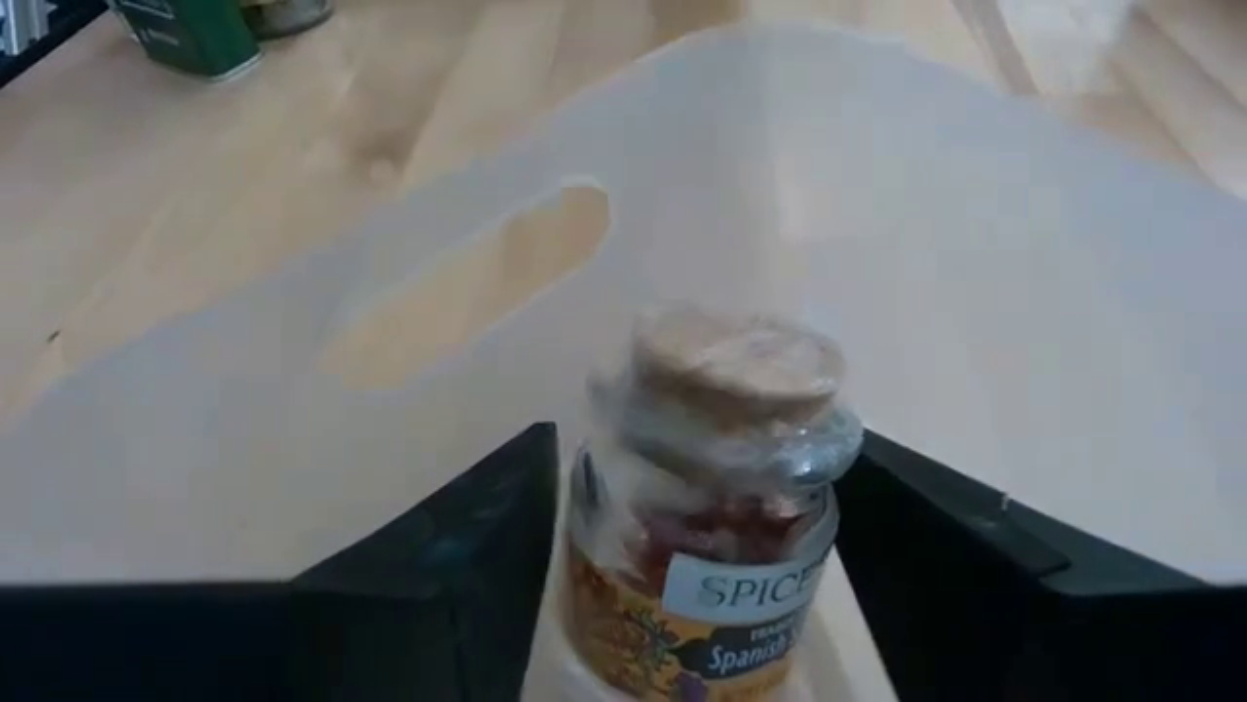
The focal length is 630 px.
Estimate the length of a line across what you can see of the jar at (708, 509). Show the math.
Actual span ~ 3.7 cm
Edge pixels: (569, 479), (832, 536)
Span in pixels = sqrt((832 - 569)**2 + (536 - 479)**2) = 269 px
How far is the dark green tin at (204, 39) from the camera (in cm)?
30.7
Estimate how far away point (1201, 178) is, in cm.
21.2
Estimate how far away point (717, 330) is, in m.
0.089
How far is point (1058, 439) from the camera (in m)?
0.155
